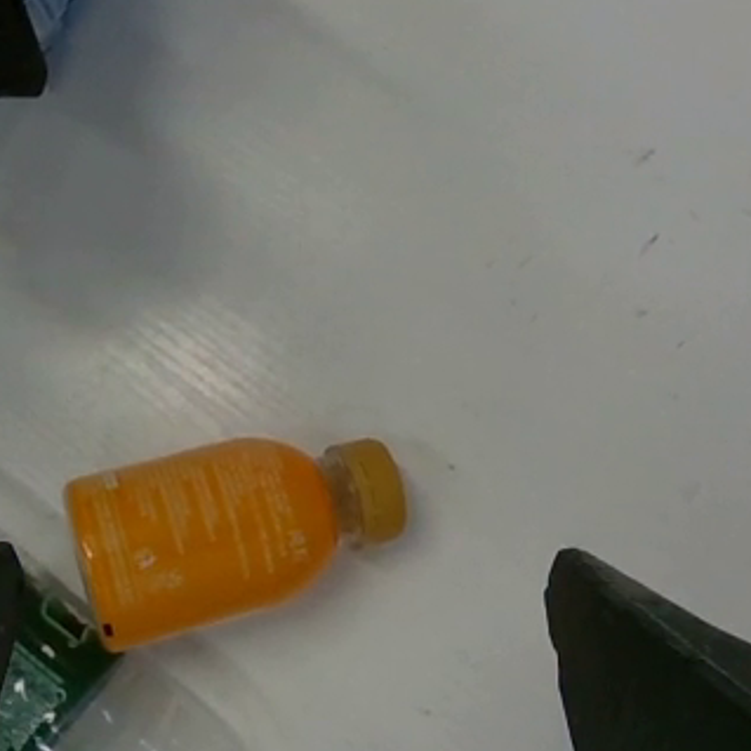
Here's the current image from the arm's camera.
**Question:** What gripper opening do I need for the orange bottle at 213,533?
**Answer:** 58 millimetres

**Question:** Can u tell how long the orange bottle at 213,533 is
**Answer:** 116 millimetres

